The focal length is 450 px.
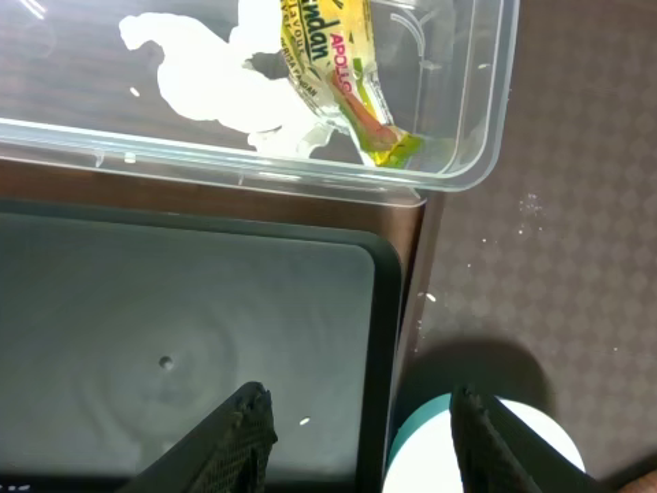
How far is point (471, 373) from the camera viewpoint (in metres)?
0.29

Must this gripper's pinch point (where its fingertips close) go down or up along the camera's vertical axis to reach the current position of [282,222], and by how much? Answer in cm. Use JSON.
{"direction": "up", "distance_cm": 4.9}

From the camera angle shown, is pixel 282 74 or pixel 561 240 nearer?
pixel 282 74

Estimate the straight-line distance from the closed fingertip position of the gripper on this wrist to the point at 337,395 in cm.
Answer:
19.9

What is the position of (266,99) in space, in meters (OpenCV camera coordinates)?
(-0.033, -0.079, 0.242)

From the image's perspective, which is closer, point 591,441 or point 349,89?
point 349,89

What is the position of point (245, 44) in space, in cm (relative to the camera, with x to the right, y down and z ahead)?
(-4.5, -11.0, 24.5)

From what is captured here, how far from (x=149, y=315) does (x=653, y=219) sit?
1.107 ft

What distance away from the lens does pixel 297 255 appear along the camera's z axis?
0.28 metres

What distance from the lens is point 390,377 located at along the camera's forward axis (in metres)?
0.28

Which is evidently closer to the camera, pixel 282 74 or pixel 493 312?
pixel 282 74

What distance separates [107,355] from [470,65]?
0.862 ft

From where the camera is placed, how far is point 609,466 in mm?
292

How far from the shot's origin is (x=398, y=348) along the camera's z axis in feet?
0.94

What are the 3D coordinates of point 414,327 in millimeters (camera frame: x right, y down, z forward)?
(56, 53, 285)

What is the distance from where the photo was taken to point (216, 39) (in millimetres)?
245

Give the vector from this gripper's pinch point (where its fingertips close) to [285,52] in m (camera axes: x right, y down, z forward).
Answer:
(-0.026, -0.128, 0.123)

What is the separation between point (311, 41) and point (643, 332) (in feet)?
0.94

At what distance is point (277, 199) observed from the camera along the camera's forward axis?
0.916 ft

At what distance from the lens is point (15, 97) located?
0.895 feet

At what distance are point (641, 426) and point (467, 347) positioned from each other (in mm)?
140

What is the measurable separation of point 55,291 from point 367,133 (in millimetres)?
208

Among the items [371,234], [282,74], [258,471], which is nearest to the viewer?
[258,471]

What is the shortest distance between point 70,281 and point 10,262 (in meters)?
0.04

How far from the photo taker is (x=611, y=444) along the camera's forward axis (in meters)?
0.29

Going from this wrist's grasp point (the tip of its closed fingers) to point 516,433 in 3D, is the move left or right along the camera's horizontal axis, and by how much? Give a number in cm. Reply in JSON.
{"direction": "right", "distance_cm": 2.4}

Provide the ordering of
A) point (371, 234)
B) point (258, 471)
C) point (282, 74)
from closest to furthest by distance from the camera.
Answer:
point (258, 471)
point (282, 74)
point (371, 234)
